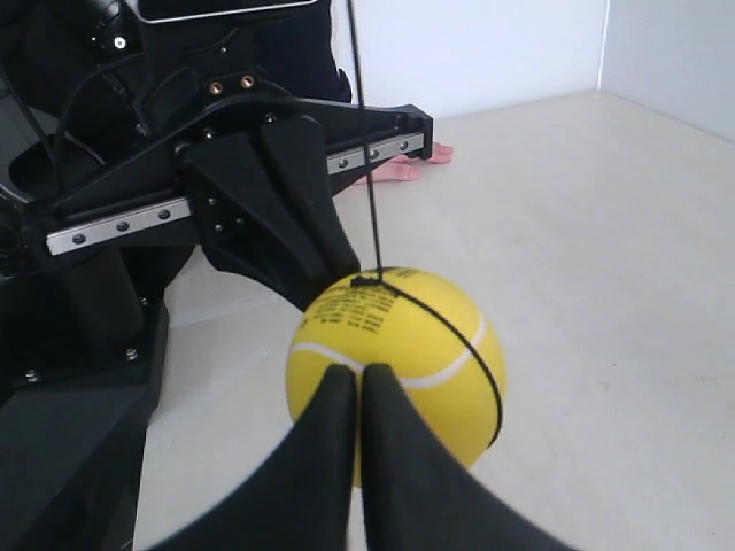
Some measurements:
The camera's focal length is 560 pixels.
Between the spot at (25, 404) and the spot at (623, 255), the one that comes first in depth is the spot at (25, 404).
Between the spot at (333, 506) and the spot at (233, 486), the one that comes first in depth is the spot at (333, 506).
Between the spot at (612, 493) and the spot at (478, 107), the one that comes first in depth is the spot at (612, 493).
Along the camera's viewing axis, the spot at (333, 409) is 9.4 centimeters out.
